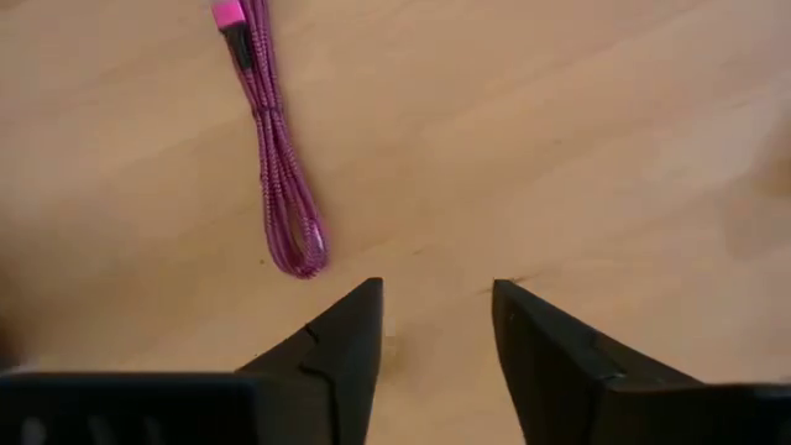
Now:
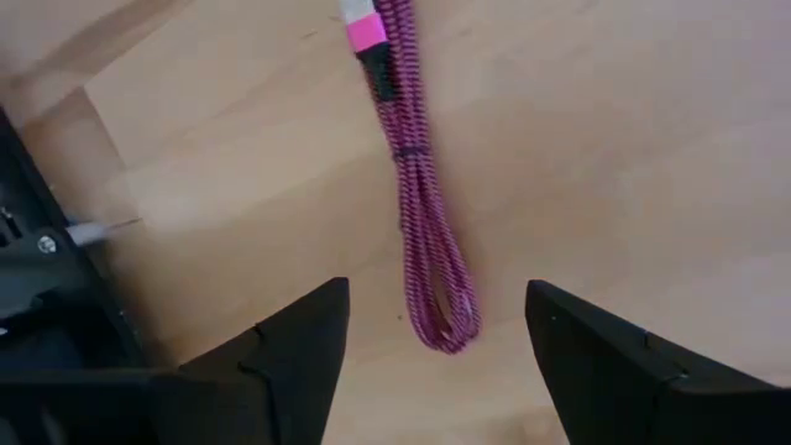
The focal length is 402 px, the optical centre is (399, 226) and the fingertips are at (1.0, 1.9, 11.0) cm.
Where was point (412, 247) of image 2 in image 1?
[270, 191]
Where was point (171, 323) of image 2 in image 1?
[15, 294]
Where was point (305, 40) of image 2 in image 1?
[176, 23]
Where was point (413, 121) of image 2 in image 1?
[268, 85]
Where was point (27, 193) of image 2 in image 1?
out of view
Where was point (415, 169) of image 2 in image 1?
[271, 124]
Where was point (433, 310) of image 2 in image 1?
[289, 245]
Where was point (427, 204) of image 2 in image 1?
[281, 153]
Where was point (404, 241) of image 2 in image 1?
[263, 188]
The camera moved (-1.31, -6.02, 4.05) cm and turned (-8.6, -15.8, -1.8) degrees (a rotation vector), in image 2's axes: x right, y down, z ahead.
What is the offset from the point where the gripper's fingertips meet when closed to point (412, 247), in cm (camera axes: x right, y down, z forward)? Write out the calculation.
Match in image 1: (270, 191)
Lens distortion: small
Without the rotation = (270, 191) rotated by (8.6, 15.8, 1.8) degrees = (386, 129)
Shift in y = 129 - 247 = -118 px
Pixels from centre = 129 - 226 = -97 px
Depth = (focal length · move down - pixels from centre · move ahead) / shift = (402 · (-6.02) - (-97) · 4.05) / (-118) = (-2420.04 - (-392.85)) / (-118) = -2027.19 / (-118) = 17.2 cm
Right of the camera = (x - centre x) · depth / focal length = (412 - 399) · 17.2 / 402 = 0.6 cm
Down from the camera = (y - centre y) · depth / focal length = (247 - 226) · 17.2 / 402 = 0.9 cm
Offset = (right, down, depth) - fingertips = (0.6, 0.9, 17.2) - (1.0, 1.9, 11.0) = (-0.4, -1.0, 6.2) cm
Is that point where the fingertips would close? no
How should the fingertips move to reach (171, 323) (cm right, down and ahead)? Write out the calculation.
Match in image 1: (15, 294)
Lens distortion: small
Without the rotation = (15, 294) rotated by (8.6, 15.8, 1.8) degrees = (188, 218)
Shift in y = 218 - 323 = -105 px
Pixels from centre = 218 - 226 = -8 px
Depth = (focal length · move down - pixels from centre · move ahead) / shift = (402 · (-6.02) - (-8) · 4.05) / (-105) = (-2420.04 - (-32.4)) / (-105) = -2387.64 / (-105) = 22.7 cm
Right of the camera ≈ -13.0 cm
Down from the camera ≈ 5.6 cm
Offset = (right, down, depth) - fingertips = (-13.0, 5.6, 22.7) - (1.0, 1.9, 11.0) = (-14.0, 3.7, 11.7) cm
Is that point where the fingertips would close? no
